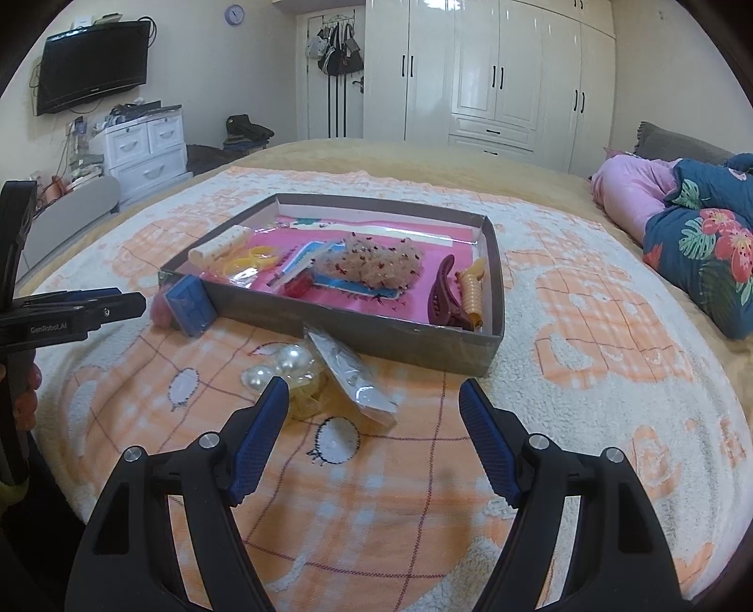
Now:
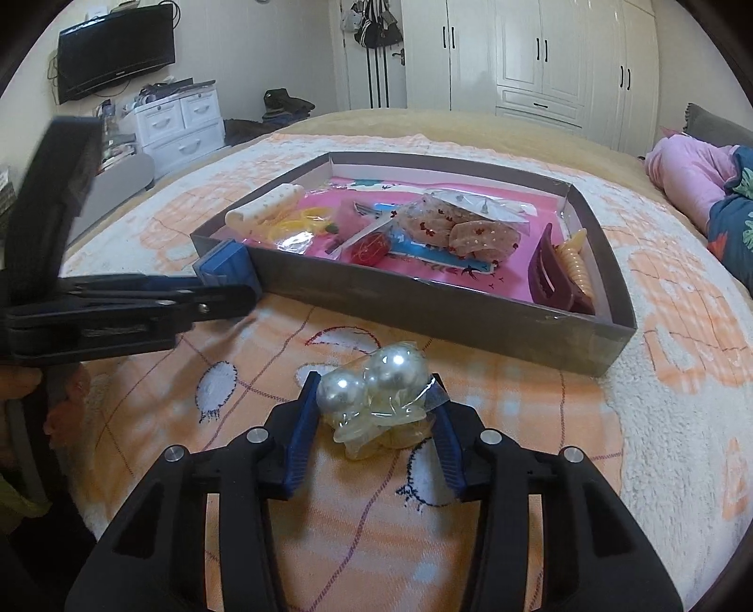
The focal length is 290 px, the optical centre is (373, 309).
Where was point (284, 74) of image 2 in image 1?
[247, 99]
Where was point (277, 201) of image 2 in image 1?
[230, 241]
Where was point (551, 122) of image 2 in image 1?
[503, 148]
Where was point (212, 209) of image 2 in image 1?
[176, 243]
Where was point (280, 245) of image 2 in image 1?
[232, 279]
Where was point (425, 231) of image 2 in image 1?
[339, 270]
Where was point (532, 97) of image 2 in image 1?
[485, 124]
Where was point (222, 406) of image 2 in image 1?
[188, 399]
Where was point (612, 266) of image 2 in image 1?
[499, 287]
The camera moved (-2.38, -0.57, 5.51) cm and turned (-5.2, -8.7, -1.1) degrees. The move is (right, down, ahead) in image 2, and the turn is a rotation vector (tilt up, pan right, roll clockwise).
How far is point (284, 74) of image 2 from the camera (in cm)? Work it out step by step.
Match in image 1: (247, 99)
Lens distortion: too large to triangulate
Depth by eye ≈ 186.4 cm
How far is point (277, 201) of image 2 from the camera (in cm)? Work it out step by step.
Match in image 1: (230, 241)
Lens distortion: too large to triangulate
Depth by eye ≈ 22.4 cm
